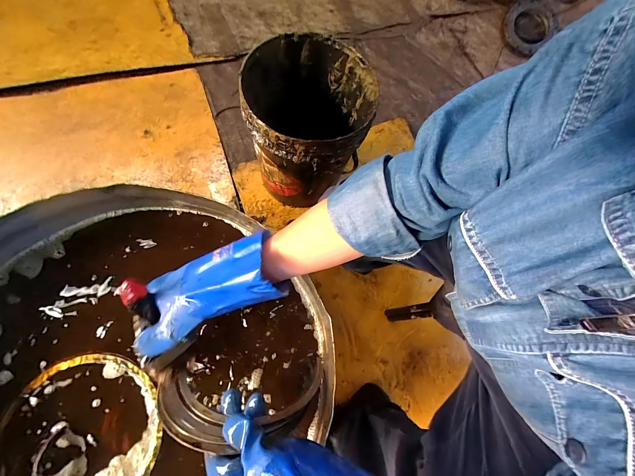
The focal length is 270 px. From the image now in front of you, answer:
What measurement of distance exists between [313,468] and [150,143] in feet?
3.086

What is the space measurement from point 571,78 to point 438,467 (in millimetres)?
421

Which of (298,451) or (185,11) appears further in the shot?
(185,11)

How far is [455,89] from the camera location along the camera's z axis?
98.7cm

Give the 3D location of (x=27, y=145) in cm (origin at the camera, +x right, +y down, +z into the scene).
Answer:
(-90.0, -28.9, 82.7)

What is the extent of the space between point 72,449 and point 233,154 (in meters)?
0.728

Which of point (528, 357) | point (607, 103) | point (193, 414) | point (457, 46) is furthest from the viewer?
point (457, 46)

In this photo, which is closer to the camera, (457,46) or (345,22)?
(345,22)

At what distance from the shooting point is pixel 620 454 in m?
0.183

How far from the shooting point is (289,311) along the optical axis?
453mm

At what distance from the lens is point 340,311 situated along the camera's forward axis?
75.7 cm

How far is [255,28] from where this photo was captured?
2.989 feet

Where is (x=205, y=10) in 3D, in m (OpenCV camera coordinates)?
(-0.400, -0.817, 0.955)

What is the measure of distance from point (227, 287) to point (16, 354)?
1.263 ft

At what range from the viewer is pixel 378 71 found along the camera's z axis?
91.4 cm

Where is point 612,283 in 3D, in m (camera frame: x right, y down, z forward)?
(0.170, 0.026, 0.154)

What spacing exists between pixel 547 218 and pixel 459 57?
113.1 cm

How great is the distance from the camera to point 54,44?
95.8 centimetres

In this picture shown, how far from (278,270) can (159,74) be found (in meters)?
0.929

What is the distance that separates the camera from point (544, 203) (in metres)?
0.190

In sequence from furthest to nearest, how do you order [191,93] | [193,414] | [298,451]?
1. [191,93]
2. [193,414]
3. [298,451]

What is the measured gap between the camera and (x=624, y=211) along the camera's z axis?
138 millimetres

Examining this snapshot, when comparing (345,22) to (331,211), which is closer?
(331,211)
